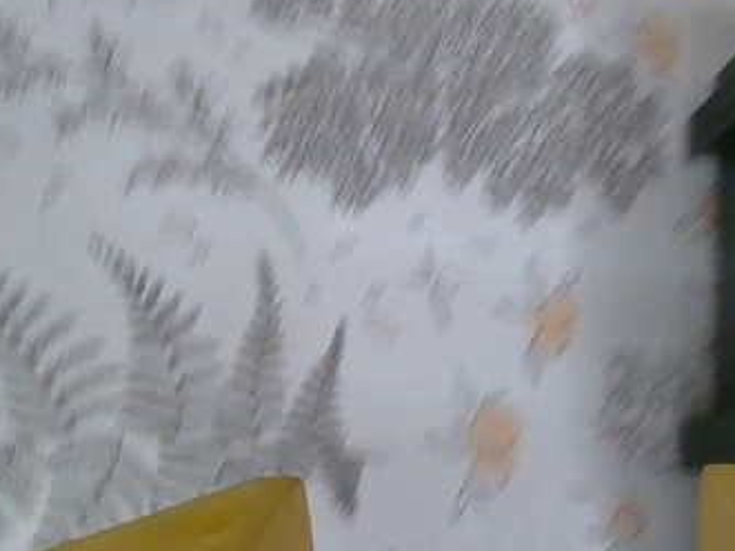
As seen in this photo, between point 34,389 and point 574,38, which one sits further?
point 574,38

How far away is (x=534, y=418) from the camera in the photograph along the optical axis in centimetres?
23.3

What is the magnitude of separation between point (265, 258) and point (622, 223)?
102 millimetres

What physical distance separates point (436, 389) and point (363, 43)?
0.102 metres

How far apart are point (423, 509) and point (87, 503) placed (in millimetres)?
81

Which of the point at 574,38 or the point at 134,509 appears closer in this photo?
the point at 134,509

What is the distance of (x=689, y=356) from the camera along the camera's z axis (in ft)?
0.781

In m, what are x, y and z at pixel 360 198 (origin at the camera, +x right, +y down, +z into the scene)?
(-0.001, -0.022, 0.243)

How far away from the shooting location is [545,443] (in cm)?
23.2

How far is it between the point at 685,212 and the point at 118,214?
159 millimetres

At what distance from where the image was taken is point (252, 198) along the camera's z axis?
241 millimetres

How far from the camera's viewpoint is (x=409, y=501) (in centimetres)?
22.7

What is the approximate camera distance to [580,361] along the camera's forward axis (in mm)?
236

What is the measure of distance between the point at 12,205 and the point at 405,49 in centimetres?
11.4

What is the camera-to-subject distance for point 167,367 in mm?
231

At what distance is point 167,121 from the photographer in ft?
0.803

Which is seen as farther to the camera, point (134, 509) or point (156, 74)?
point (156, 74)

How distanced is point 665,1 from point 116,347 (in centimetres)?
19.2

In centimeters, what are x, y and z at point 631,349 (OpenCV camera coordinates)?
(7.4, 2.1, 23.8)

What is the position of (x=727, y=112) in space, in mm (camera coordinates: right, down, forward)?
(98, -44, 223)

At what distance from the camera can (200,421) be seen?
229mm
